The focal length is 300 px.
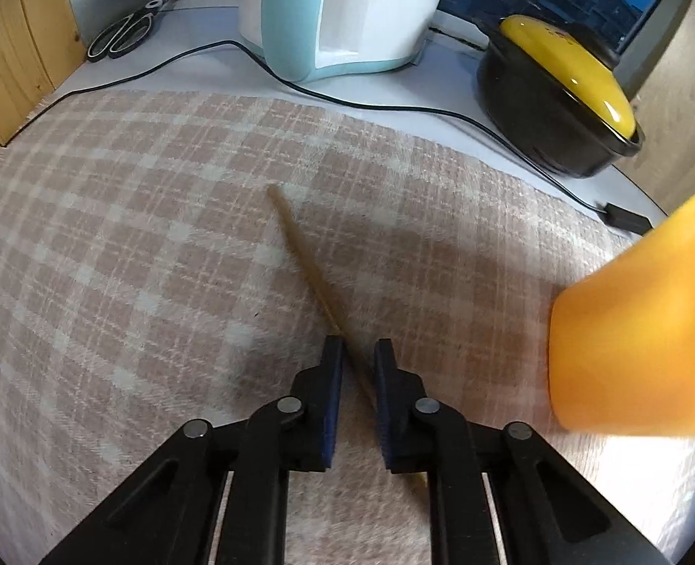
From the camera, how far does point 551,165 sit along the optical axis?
7.36 inches

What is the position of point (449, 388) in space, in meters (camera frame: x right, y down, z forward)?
(0.046, 0.049, 0.128)

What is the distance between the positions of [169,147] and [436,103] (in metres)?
0.193

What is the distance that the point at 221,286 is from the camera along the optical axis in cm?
12.7

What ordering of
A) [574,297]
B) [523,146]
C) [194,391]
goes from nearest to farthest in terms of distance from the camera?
1. [194,391]
2. [574,297]
3. [523,146]

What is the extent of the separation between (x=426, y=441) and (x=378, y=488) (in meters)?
0.062

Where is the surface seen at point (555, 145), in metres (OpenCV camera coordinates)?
(0.152, -0.099, 0.167)

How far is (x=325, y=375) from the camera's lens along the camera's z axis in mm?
95

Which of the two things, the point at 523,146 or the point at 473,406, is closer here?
the point at 473,406

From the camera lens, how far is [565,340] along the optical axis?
0.129 m

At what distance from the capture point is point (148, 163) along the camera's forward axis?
5.56 inches

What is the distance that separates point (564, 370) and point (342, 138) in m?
0.182

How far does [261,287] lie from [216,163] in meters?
0.078

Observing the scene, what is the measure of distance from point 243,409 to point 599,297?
6.73 inches

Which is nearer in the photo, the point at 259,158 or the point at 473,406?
the point at 473,406

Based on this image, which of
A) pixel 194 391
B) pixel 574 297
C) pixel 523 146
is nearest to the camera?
pixel 194 391

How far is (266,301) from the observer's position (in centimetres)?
12.8

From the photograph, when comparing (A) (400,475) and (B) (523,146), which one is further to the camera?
(B) (523,146)

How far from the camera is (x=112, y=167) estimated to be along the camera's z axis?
13.7 cm

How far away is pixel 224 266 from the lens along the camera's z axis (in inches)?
5.13

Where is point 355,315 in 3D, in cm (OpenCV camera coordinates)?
(0.4, 1.5, 13.3)

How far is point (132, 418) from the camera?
0.099m
